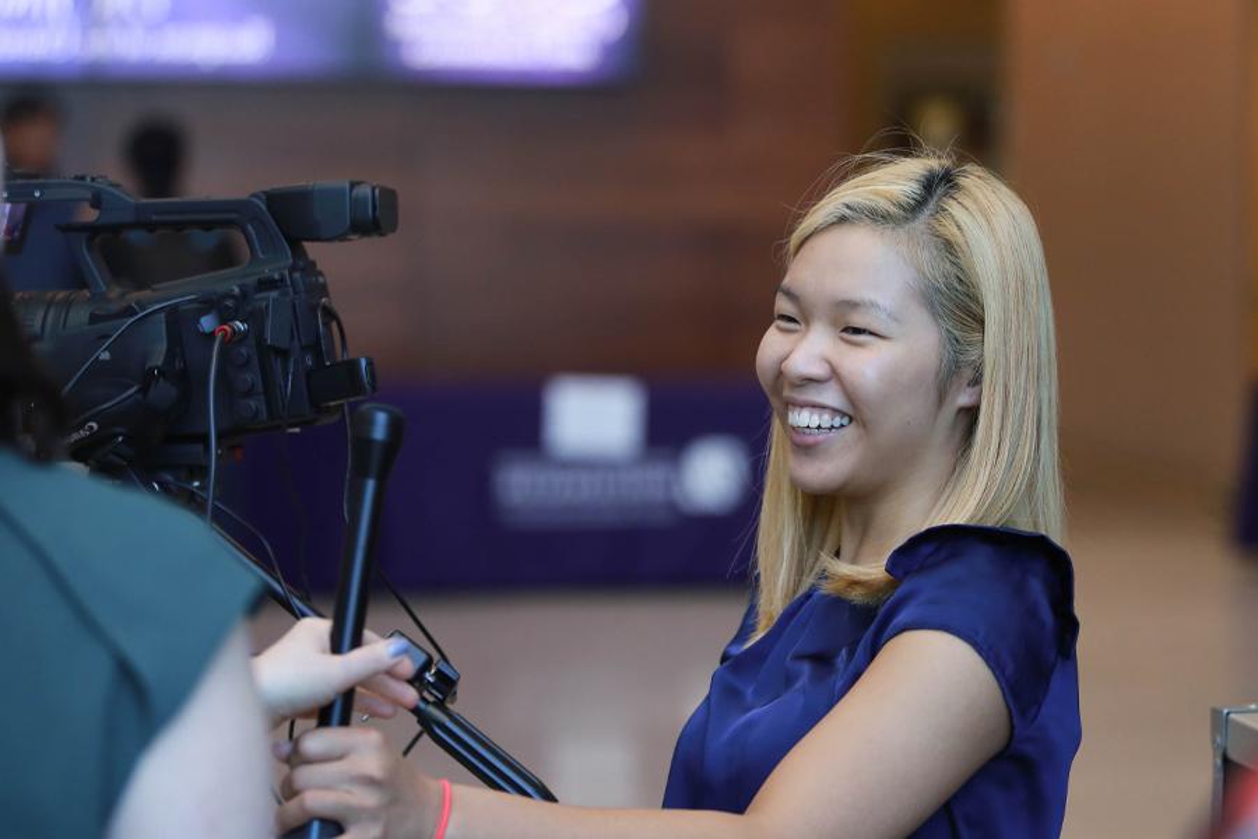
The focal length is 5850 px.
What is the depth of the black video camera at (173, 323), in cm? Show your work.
Edges: (7, 222), (399, 222)
Real span ~ 25.2 cm
Span in the image = 399 - 7 = 392 px
Depth = focal length * real span / span in the image = 5850 * 25.2 / 392 = 376.1 cm
